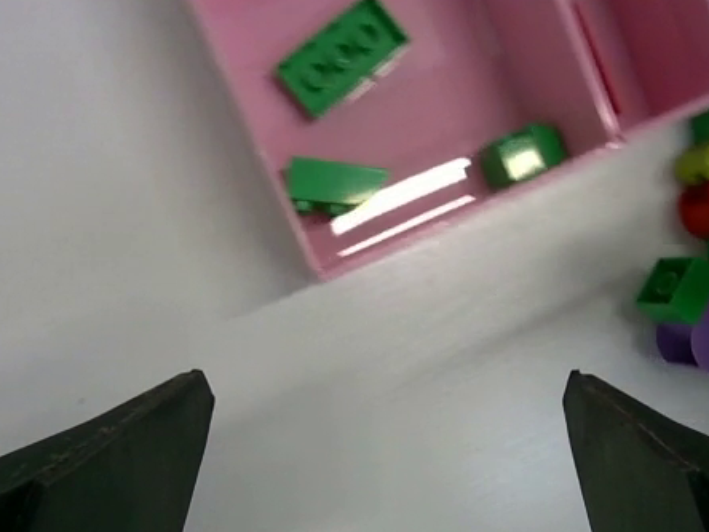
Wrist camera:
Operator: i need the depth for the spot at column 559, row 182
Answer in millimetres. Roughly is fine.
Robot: 346
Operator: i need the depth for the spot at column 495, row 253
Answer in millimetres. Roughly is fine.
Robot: 340
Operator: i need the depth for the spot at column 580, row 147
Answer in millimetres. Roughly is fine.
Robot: 303
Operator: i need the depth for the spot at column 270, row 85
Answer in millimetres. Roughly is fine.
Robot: 326
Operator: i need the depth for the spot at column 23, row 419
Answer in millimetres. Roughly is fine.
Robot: 308
